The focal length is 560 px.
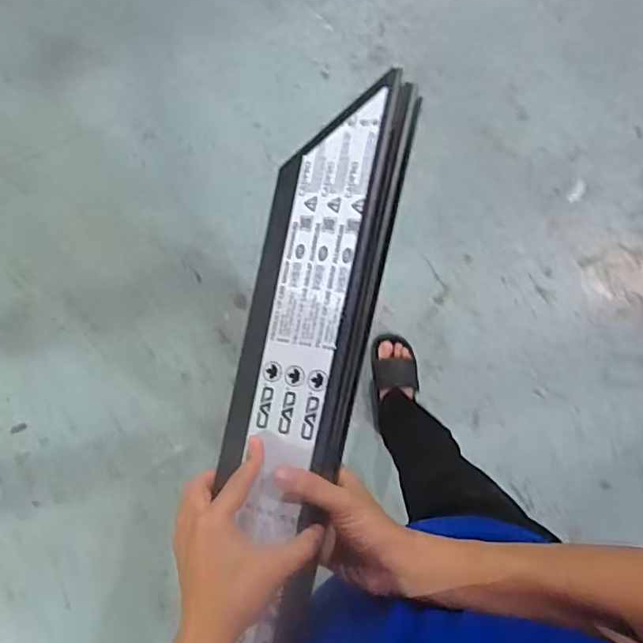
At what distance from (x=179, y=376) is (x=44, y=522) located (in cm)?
62.9

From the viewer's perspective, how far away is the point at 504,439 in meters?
1.41

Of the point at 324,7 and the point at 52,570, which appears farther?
the point at 324,7

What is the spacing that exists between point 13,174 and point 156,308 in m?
0.69

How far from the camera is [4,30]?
192.3cm

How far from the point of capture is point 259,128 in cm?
170.7

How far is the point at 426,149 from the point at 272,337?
49.39 inches

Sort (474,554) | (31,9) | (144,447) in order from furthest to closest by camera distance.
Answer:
(31,9)
(144,447)
(474,554)

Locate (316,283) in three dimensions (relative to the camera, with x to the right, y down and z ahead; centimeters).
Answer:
(-0.6, -2.9, 48.6)

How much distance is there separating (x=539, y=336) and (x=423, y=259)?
1.153ft

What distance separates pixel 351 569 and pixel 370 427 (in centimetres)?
100.9

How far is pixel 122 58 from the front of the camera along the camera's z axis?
186.4 centimetres

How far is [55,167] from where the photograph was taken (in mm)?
1791

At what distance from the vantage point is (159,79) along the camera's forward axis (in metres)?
1.80

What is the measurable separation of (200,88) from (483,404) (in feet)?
4.06

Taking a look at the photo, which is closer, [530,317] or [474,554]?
[474,554]

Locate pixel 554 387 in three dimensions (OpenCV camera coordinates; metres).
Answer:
(0.564, 0.172, 1.424)

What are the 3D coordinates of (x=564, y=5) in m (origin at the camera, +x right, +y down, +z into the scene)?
(0.632, -0.820, 1.681)

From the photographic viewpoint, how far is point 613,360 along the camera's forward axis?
1.45 m

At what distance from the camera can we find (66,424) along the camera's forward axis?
1.63 metres

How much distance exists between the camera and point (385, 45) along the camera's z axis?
67.24 inches

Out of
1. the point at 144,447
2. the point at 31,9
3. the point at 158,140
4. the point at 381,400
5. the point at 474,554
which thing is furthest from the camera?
the point at 31,9

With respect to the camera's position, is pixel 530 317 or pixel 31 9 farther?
pixel 31 9
